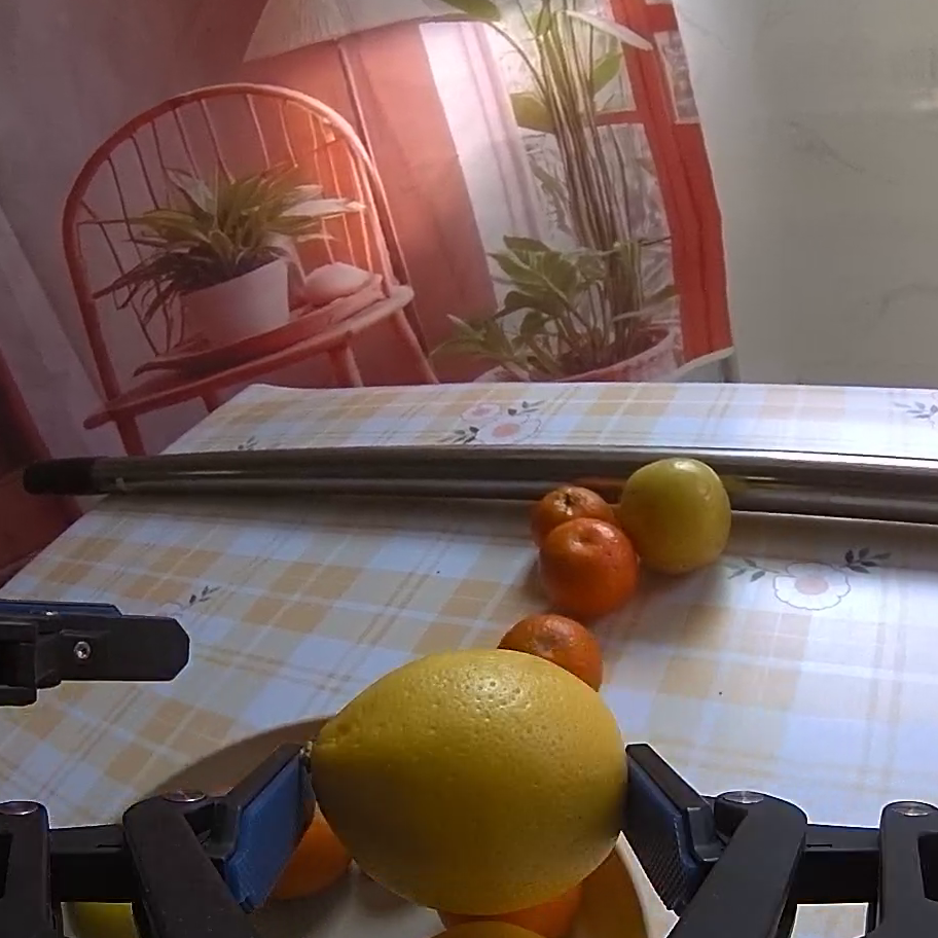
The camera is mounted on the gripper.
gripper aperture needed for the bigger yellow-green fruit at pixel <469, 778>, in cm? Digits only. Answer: 5.2
